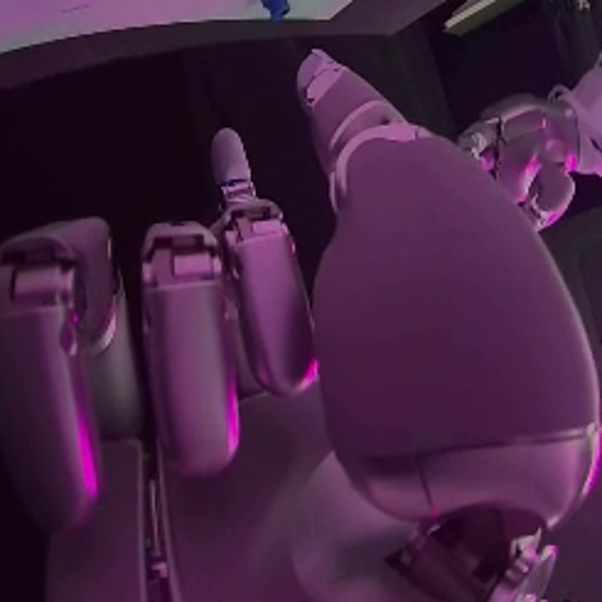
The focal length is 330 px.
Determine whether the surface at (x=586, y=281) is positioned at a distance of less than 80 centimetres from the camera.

No.

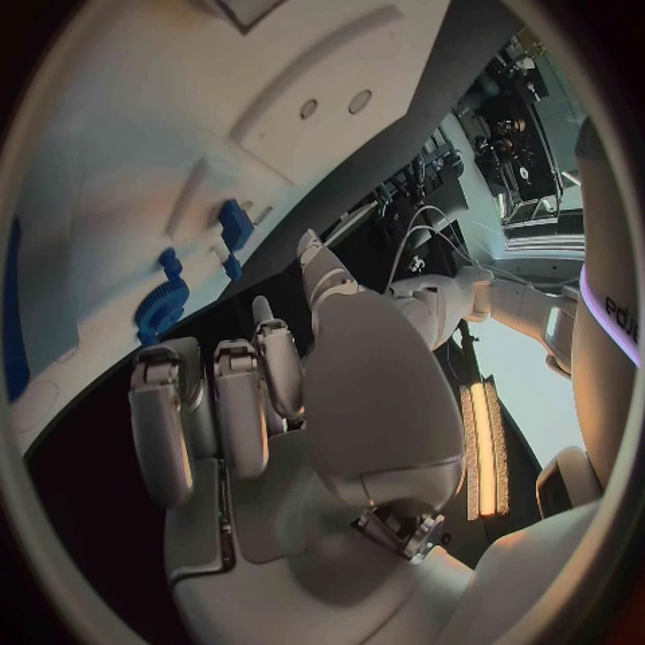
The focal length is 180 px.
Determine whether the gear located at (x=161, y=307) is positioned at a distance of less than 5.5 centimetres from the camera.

No.

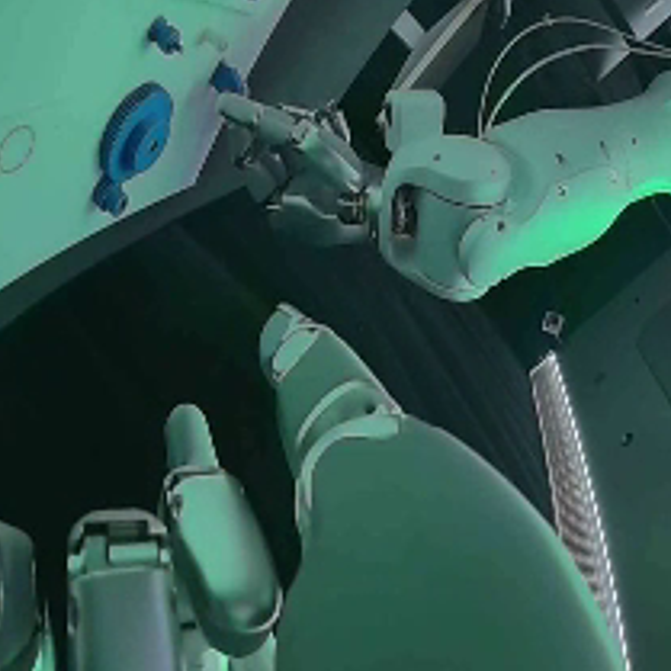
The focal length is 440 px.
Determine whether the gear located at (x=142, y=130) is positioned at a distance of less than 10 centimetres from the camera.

No.

